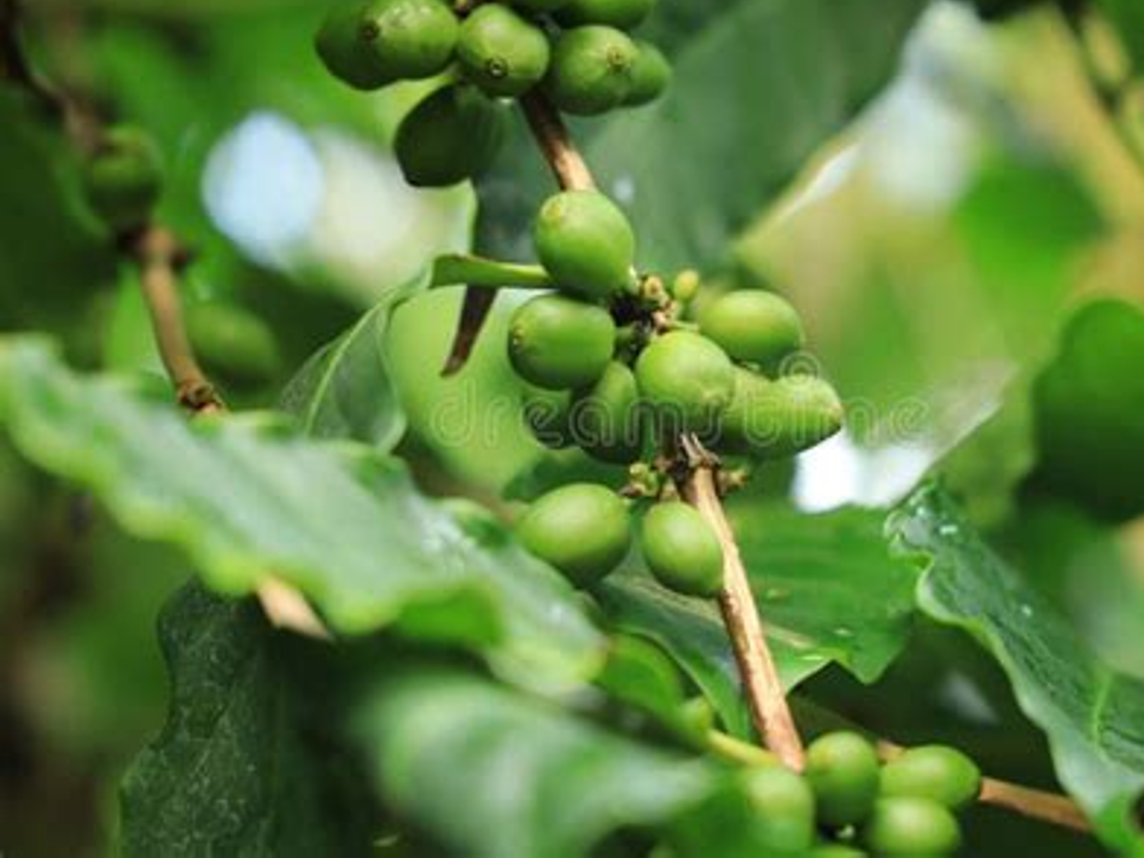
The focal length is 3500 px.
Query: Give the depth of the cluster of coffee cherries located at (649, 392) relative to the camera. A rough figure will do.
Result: 44 cm.
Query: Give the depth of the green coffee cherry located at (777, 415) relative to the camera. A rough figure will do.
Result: 44 cm.
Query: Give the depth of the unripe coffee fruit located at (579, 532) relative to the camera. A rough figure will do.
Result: 43 cm.
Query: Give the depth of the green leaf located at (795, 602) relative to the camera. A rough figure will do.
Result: 48 cm.
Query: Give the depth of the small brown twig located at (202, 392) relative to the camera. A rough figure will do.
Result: 48 cm.
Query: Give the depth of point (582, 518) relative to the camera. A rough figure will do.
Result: 43 cm.
